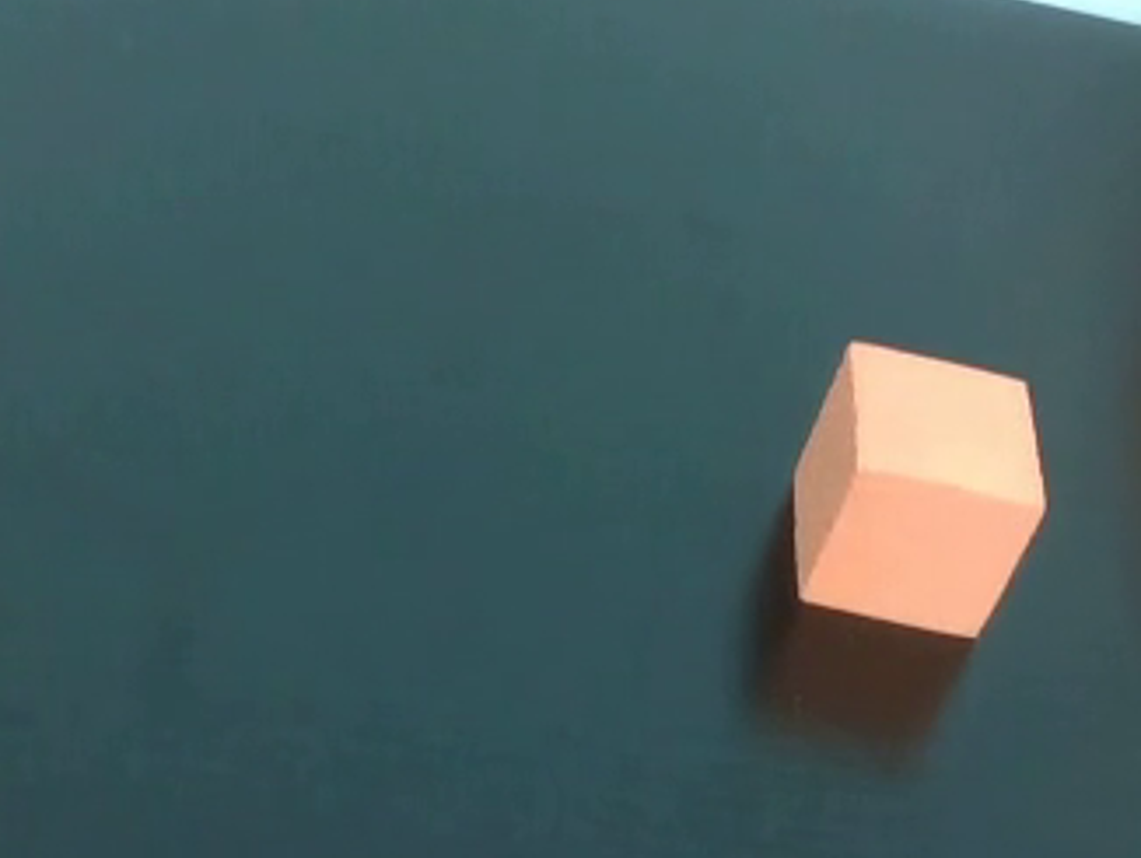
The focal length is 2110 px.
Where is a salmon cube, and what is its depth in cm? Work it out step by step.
Position in the image: (918, 485)
Edges: (889, 622), (948, 362)
Span in pixels = sqrt((948 - 889)**2 + (622 - 362)**2) = 267 px
Physical span ~ 5.3 cm
Depth = focal length * physical span / span in pixels = 2110 * 5.3 / 267 = 41.9 cm
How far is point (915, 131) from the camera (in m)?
0.57
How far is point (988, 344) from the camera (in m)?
0.50
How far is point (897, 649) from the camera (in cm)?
41.4
